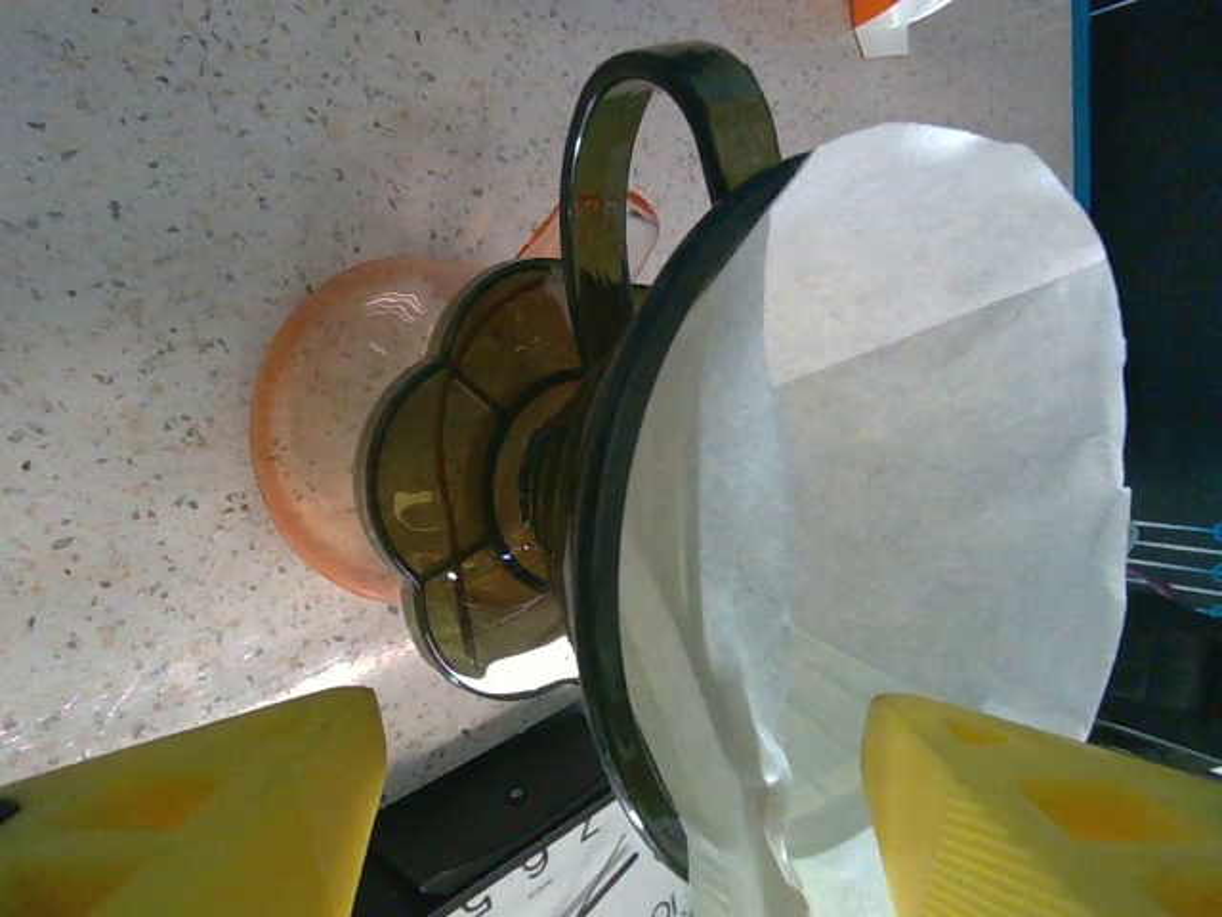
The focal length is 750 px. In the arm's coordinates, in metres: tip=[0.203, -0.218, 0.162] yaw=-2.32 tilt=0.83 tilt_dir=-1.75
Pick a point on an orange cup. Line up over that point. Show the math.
Orange cup: at (306, 459)
Where the gripper would land: (621, 730)
Gap right in the image ≈ 0.014 m, ignoring height (the point only appears left of the landing spot because of the viewpoint)
Gap up in the image ≈ 0.026 m
Image right, in the arm's axes = (cos(yaw), sin(yaw)) = (cos(-2.32), sin(-2.32)) = (-0.681, -0.732)
Image up, in the arm's axes = (-sin(yaw), cos(yaw)) = (0.732, -0.681)
Move = gap right · image right + gap up · image up = 0.014 · (-0.681, -0.732) + 0.026 · (0.732, -0.681) = (0.009, -0.028) m
Target = tip + move = (0.203, -0.218) + (0.009, -0.028) = (0.212, -0.246) m
Length of the move = √(0.009² + (-0.028)²) = 0.029 m
Already lined up (within 0.02 m)? 0.029 ≥ 0.02, so no
